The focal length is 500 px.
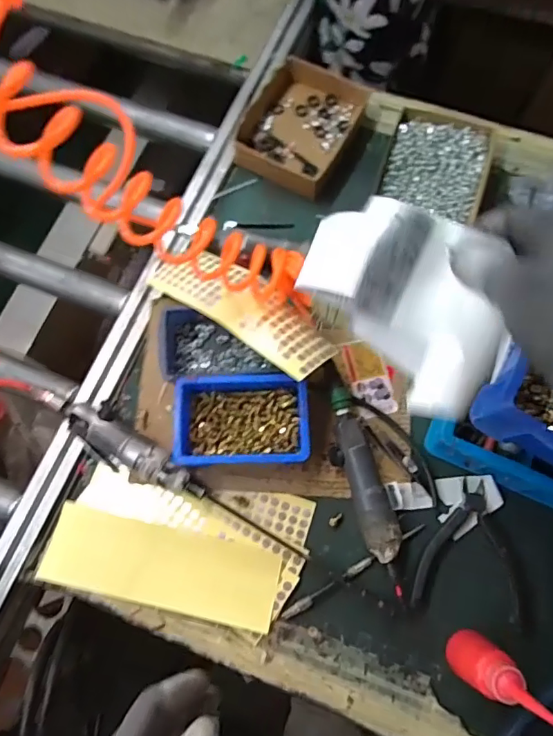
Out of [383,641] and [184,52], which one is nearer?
[383,641]

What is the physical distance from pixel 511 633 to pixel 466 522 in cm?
11.8

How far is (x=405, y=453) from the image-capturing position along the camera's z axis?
59.0cm

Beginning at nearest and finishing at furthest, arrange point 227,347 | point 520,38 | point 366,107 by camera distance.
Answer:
1. point 227,347
2. point 366,107
3. point 520,38

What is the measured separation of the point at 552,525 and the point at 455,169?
1.530 ft

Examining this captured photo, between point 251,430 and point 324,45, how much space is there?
712mm

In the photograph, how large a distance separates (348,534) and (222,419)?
0.635ft

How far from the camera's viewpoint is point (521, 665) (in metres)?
0.527

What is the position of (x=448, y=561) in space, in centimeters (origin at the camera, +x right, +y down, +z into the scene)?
(19.2, 21.6, 55.9)

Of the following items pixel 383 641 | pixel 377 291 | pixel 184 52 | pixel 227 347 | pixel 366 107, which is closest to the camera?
pixel 377 291

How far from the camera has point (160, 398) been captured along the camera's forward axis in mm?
617

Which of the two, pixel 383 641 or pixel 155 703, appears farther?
pixel 383 641

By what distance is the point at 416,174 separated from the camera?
0.686 meters

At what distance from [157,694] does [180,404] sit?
28.4 centimetres

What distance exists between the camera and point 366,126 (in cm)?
73.1

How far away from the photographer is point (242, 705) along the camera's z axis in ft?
4.628

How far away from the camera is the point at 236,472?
59.7 cm

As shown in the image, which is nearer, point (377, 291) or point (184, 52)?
point (377, 291)

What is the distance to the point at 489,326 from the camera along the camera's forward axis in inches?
11.43

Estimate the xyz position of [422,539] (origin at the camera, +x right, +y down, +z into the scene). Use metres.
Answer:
(0.165, 0.193, 0.567)

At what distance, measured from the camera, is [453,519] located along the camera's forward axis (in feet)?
1.853

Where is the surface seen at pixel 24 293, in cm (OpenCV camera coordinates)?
(-46.2, -13.8, 92.3)

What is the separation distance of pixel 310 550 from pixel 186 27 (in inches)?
32.23
